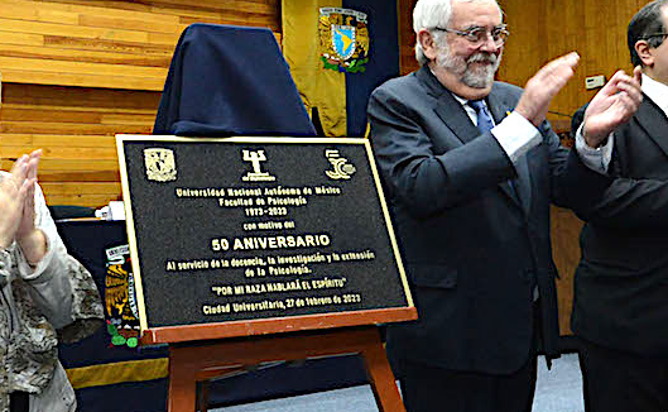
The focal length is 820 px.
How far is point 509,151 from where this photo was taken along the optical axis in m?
1.55

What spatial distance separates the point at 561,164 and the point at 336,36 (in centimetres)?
568

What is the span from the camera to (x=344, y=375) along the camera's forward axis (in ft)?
12.2

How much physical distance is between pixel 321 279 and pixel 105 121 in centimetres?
519

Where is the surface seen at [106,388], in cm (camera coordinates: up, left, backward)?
(-71, 89, -318)

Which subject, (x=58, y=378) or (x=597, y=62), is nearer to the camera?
(x=58, y=378)

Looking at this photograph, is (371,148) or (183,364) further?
(371,148)

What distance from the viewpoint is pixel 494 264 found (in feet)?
5.48

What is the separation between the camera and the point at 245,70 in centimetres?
174

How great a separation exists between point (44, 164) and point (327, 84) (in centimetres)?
257

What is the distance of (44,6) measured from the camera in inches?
241

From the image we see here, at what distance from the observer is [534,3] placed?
7.50m

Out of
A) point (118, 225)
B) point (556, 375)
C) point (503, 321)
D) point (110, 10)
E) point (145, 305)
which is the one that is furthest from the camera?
point (110, 10)

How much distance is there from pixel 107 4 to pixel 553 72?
542 cm

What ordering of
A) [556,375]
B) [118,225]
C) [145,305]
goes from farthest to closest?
[556,375] → [118,225] → [145,305]

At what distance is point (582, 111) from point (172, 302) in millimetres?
1053

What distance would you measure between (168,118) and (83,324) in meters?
0.46

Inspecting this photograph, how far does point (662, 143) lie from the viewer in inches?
73.1

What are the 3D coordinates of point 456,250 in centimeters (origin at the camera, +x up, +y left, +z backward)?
(-9, -25, -169)

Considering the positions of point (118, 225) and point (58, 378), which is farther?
point (118, 225)

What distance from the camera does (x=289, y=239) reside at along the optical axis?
1553 mm

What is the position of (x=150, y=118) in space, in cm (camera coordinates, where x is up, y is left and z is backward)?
(71, 147, -662)

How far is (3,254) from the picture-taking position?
1.32 meters
